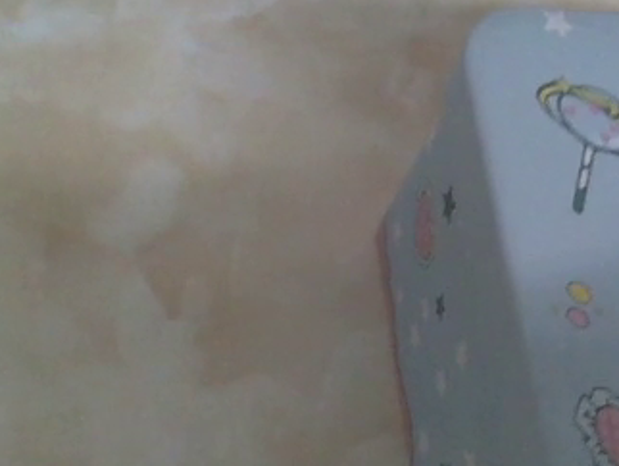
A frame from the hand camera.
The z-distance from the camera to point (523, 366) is 10.8 centimeters.
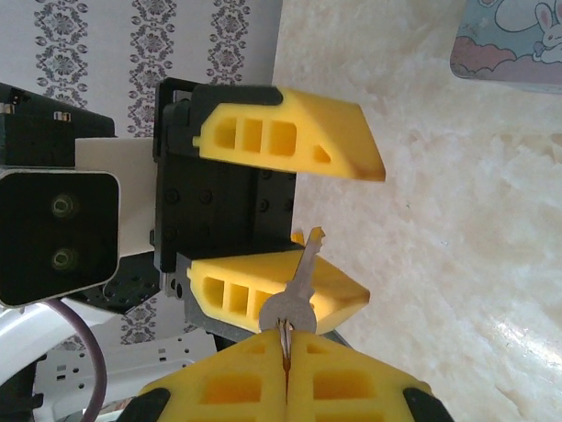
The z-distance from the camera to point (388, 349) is 39.0 centimeters.
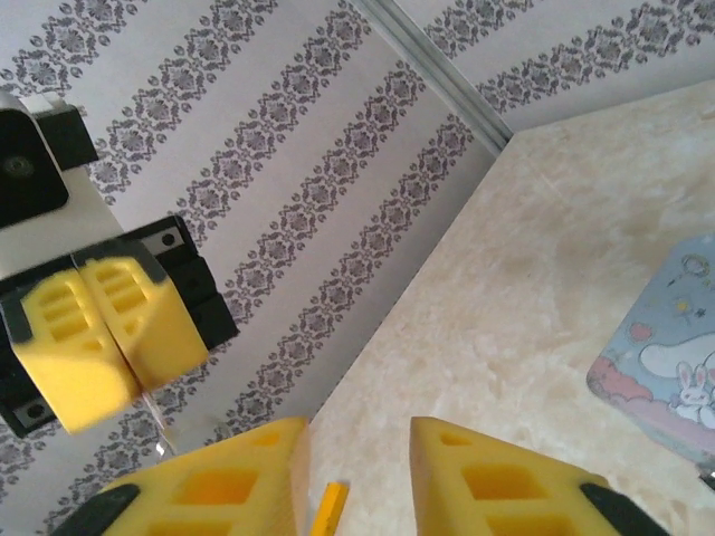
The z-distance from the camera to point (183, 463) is 7.0 centimeters.
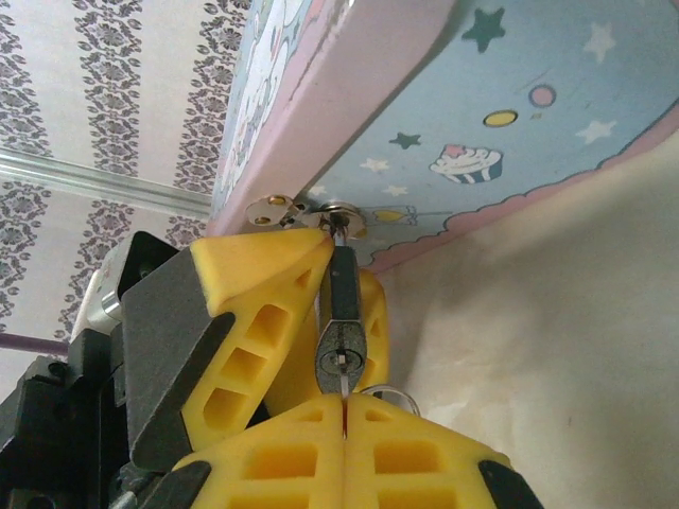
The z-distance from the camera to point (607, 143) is 8.8 centimeters.
